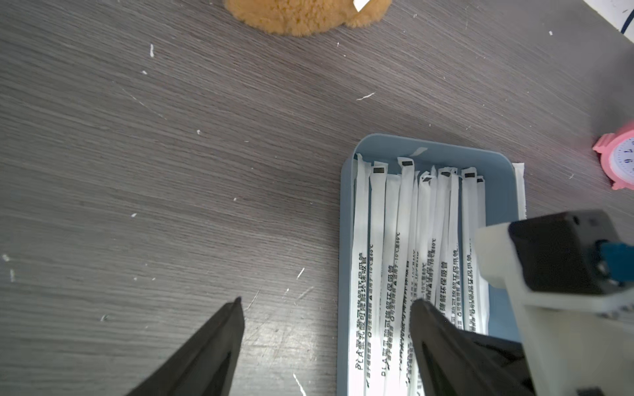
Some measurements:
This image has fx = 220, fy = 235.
Would moving the gripper 3 inches in its pointing direction leave it still before the brown teddy bear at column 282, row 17? Reply YES or NO.
YES
What's the camera depth reading for the storage box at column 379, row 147 (inches)? Roughly is fine.
Along the camera's viewing axis, the storage box is 8 inches out.
I'm trying to aim at the brown teddy bear — tell me the sideways and up/down shift. Give it in inches. Roughly is fine.
The alignment correction needed for the brown teddy bear in the tool frame is 1 inch to the left and 5 inches up.
Up or down in my own frame, to aim at the storage box?
Pointing the TCP at the storage box means moving it in the image up.
